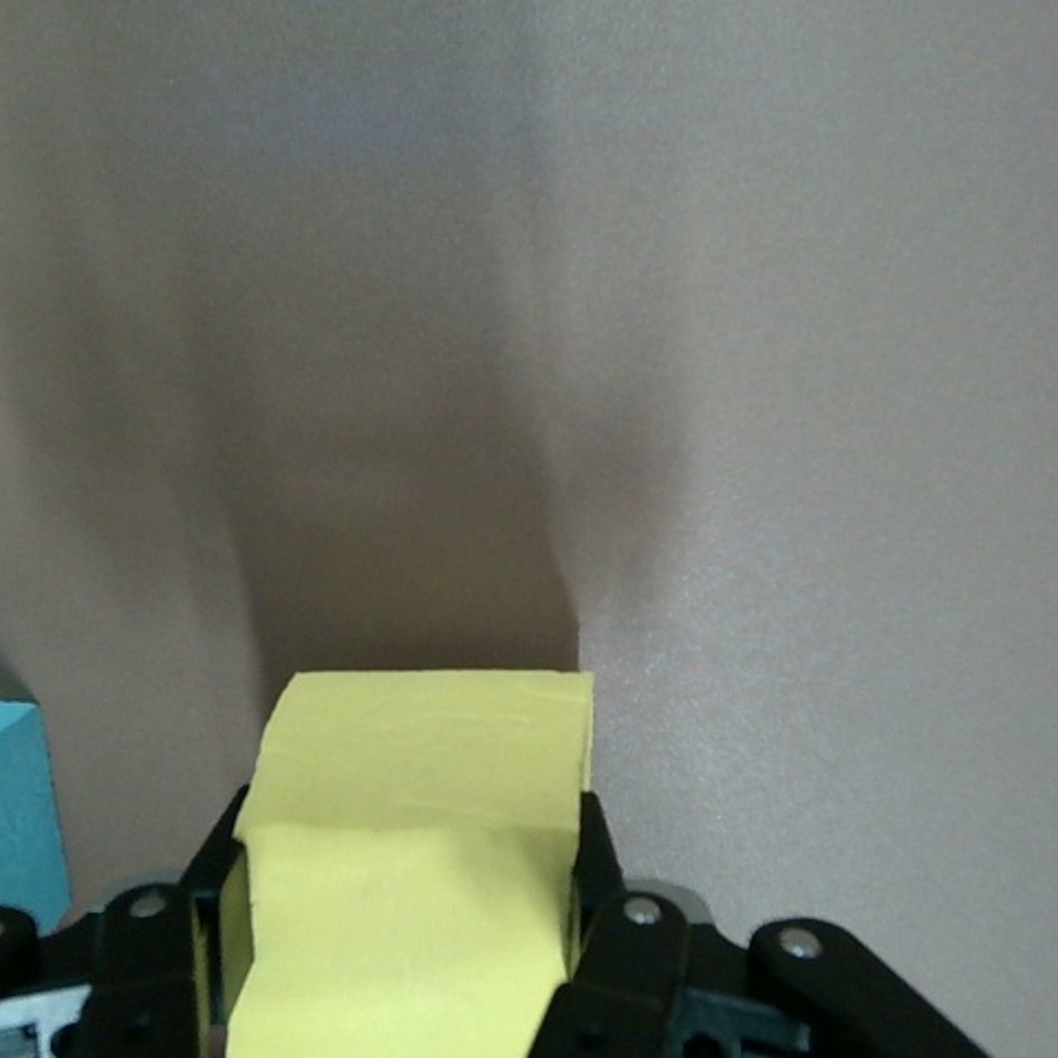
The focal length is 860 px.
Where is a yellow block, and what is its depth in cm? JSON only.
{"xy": [408, 821], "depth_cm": 13.4}
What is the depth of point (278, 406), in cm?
18.6
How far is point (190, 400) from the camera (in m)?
0.19
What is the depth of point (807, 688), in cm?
19.1
